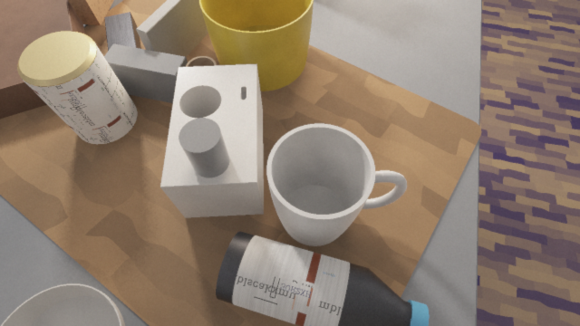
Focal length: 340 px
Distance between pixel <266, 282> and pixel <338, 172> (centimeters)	13.0
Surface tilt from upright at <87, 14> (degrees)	0
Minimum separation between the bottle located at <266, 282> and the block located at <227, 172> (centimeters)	3.0
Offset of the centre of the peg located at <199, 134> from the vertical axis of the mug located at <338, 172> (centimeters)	9.9
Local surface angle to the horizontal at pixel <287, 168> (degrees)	86
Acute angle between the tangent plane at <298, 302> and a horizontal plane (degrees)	32
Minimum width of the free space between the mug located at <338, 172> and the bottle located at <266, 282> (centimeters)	1.0
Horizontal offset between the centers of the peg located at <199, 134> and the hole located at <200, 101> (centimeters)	7.2
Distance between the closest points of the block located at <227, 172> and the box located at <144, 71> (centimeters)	1.4
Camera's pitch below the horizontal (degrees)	61
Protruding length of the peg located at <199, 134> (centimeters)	4.3
